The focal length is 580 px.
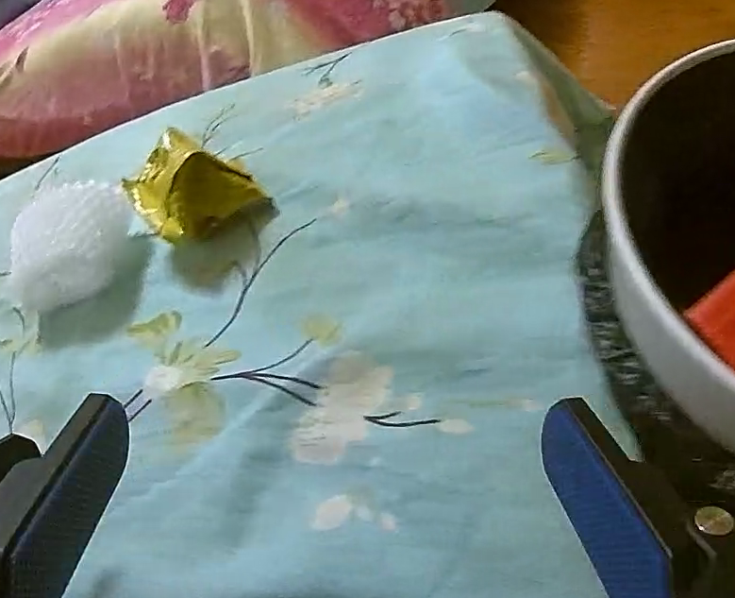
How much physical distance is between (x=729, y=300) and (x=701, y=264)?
0.099m

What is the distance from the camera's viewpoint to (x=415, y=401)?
0.197 meters

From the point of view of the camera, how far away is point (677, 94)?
20.9 cm

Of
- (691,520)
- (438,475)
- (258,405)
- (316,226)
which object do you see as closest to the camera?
(691,520)

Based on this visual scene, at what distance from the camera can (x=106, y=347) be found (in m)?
0.273

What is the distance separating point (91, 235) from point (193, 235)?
0.057 m

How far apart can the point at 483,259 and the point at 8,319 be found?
0.294 metres

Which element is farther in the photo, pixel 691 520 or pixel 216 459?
pixel 216 459

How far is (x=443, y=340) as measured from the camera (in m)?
0.209

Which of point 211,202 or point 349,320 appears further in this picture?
point 211,202

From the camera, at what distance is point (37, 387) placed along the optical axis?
27.2cm

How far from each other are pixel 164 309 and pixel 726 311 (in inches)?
9.43

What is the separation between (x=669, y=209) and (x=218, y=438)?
201 mm

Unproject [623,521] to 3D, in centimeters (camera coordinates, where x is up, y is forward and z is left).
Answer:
(-3.6, 8.3, -4.1)

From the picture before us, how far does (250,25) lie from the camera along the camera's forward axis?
0.672 metres

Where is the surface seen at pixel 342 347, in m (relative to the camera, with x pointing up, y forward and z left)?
(-0.018, 0.223, 0.010)

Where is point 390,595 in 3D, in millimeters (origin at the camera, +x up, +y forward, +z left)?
(-88, 157, -8)

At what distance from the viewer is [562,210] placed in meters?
0.225

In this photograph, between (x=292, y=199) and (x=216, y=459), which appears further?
(x=292, y=199)

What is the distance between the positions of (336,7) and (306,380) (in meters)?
0.680

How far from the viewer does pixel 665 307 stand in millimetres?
145

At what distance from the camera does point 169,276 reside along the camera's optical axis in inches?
11.43

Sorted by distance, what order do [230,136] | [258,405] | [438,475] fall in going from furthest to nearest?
[230,136], [258,405], [438,475]
